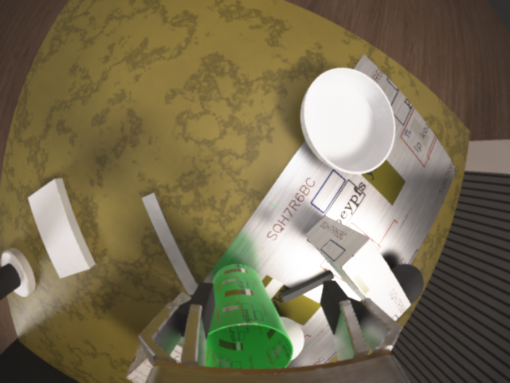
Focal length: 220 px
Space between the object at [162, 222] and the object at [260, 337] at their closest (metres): 0.015 m
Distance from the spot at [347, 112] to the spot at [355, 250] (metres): 0.179 m
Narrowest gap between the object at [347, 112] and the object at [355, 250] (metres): 0.056 m
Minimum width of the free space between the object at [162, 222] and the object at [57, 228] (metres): 0.117 m
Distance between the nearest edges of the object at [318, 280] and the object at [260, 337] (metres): 0.029 m
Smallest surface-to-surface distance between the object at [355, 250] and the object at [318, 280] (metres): 0.004 m
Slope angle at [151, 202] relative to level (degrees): 0°
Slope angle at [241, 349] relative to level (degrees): 86°
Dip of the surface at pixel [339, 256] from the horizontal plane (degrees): 90°
